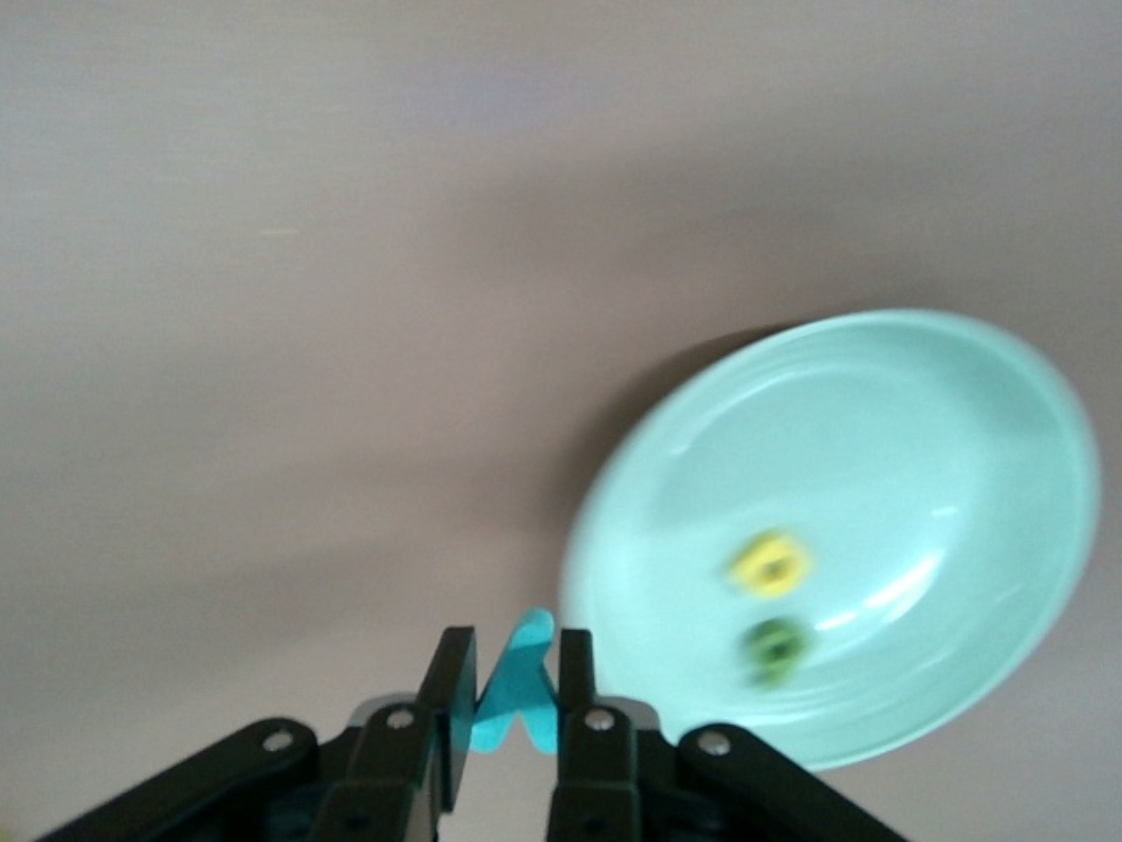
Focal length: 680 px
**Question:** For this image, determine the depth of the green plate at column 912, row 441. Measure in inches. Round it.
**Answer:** 10 in

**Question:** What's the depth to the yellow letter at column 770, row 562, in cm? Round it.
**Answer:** 27 cm

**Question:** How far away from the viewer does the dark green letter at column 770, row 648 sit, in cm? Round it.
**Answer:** 29 cm

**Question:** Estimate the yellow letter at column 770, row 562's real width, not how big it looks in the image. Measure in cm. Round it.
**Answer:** 3 cm

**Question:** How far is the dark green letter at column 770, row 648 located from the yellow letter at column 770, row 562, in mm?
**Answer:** 44 mm

